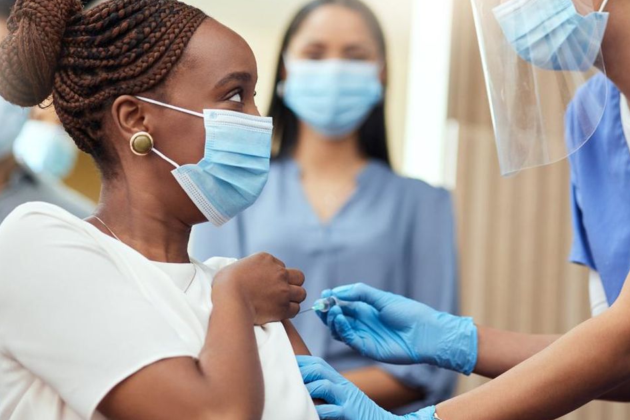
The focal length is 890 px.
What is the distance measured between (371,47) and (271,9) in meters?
2.18

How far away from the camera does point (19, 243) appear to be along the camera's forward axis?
1053mm

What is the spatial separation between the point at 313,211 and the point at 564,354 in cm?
107

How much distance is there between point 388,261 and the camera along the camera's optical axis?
7.42 feet

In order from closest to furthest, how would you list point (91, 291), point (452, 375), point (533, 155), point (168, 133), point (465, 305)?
point (91, 291)
point (168, 133)
point (533, 155)
point (452, 375)
point (465, 305)

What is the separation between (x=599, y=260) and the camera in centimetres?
183

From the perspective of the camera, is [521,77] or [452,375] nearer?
[521,77]

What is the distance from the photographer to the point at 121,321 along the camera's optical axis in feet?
3.32

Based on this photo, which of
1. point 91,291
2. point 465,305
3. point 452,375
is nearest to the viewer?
point 91,291

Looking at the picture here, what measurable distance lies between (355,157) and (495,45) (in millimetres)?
960

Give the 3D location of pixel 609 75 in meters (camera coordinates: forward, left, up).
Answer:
(1.72, -0.56, 0.26)

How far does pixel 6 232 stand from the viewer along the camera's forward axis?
1070 mm

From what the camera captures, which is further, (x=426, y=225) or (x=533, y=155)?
(x=426, y=225)

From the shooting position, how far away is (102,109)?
1.24 metres

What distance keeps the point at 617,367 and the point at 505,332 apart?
1.13 feet

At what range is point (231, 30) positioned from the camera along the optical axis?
129 cm

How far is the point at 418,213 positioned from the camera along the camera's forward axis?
92.8 inches

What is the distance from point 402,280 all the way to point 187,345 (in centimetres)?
126

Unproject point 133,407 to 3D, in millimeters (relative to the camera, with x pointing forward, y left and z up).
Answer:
(974, 200, -218)

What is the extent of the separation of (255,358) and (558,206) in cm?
266

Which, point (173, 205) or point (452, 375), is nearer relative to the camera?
point (173, 205)

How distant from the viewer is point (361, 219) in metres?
2.33

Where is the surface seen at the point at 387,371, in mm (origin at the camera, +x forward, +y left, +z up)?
(2138, -173, -386)
